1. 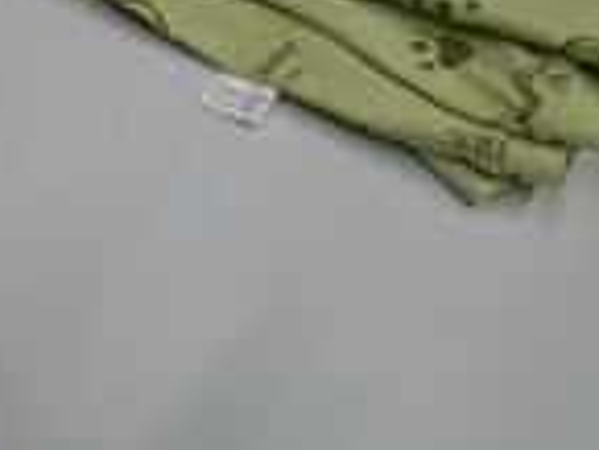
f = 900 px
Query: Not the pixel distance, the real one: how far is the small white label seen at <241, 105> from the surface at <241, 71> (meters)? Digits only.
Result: 0.016
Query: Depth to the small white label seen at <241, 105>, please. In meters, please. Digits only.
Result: 0.340
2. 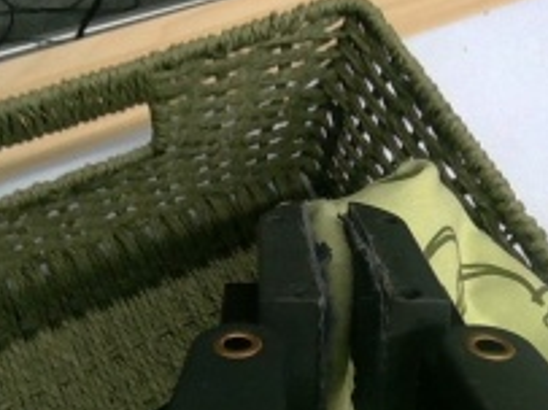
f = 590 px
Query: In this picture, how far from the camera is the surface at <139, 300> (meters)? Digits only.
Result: 0.278
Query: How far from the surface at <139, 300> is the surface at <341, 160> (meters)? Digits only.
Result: 0.118
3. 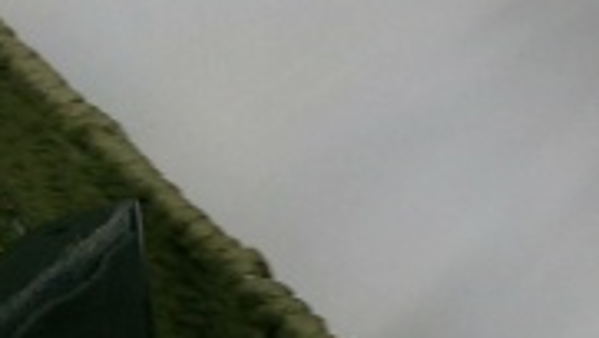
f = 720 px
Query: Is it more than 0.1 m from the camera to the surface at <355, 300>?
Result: Yes
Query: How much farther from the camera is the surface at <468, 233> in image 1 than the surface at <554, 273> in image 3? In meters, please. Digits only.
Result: 0.074
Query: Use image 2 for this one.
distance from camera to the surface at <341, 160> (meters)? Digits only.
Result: 0.282
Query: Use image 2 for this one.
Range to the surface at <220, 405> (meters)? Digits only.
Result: 0.062
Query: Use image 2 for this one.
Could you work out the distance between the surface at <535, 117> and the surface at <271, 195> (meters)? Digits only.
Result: 0.190
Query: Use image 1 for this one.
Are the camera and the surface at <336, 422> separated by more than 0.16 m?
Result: Yes
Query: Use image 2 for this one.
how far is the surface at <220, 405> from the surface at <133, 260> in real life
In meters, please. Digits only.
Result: 0.231
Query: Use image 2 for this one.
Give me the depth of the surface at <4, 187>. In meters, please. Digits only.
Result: 0.320
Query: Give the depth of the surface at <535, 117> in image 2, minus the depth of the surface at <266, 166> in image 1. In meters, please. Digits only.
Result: 0.054
